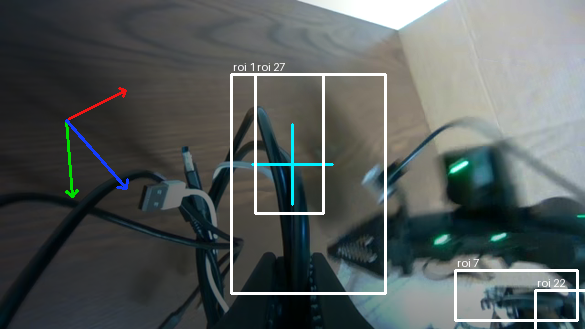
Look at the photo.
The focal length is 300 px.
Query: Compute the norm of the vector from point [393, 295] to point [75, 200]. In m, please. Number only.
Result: 0.541
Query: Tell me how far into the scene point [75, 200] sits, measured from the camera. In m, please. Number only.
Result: 0.273
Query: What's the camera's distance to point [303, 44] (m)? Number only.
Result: 0.568
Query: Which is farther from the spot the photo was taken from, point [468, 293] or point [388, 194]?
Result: point [468, 293]
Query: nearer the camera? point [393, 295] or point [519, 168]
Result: point [393, 295]
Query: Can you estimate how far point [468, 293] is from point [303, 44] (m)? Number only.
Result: 0.780
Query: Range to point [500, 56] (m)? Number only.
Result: 0.753
